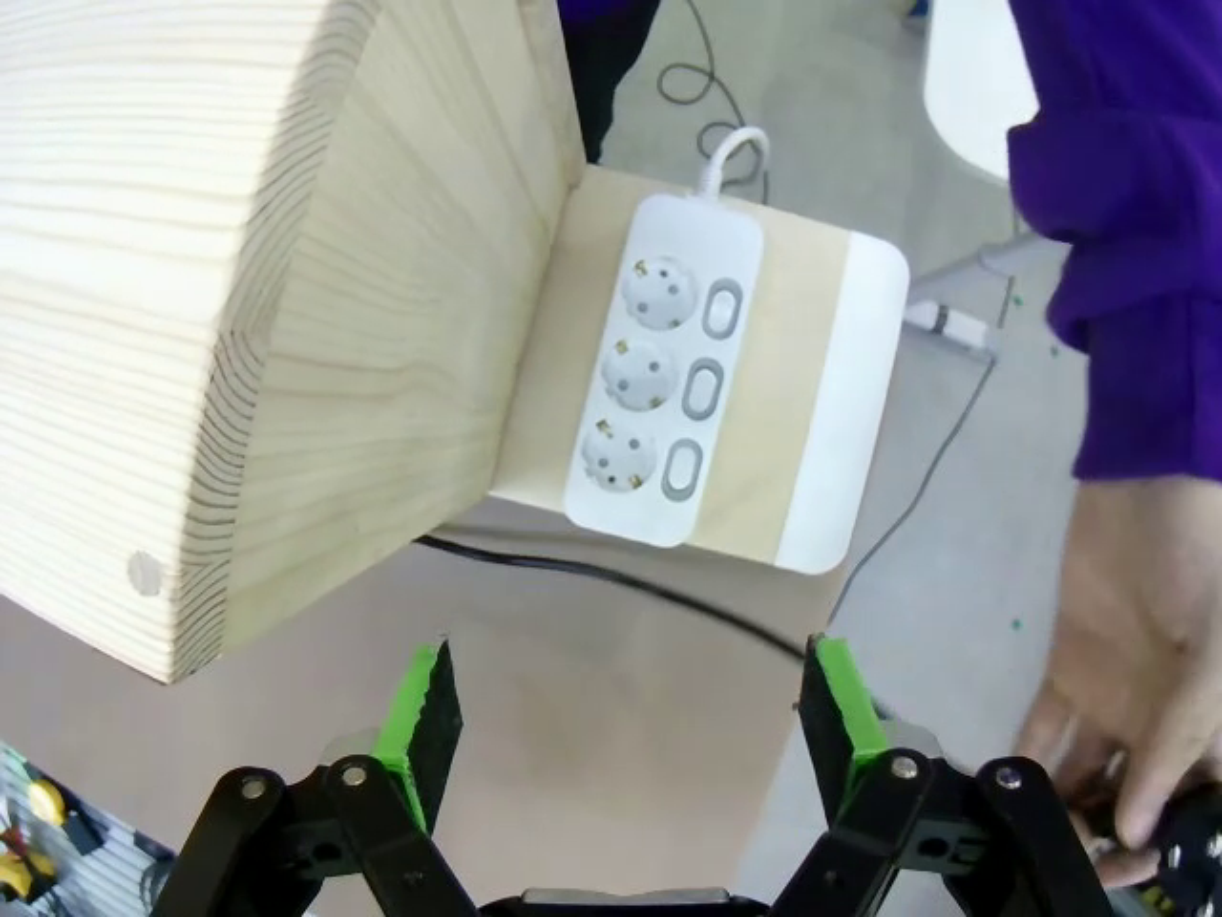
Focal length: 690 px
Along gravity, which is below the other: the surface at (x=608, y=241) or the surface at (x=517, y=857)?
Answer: the surface at (x=517, y=857)
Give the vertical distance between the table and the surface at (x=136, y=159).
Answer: approx. 0.340 meters
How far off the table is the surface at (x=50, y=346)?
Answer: approx. 0.339 meters
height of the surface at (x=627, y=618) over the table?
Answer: approx. 0.000 meters
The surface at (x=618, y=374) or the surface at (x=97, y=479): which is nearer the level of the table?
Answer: the surface at (x=618, y=374)
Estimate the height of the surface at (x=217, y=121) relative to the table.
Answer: approx. 0.340 meters
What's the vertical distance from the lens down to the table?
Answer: approx. 0.434 meters
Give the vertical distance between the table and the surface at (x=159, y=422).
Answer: approx. 0.340 meters
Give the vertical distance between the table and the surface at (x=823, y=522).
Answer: approx. 0.050 meters
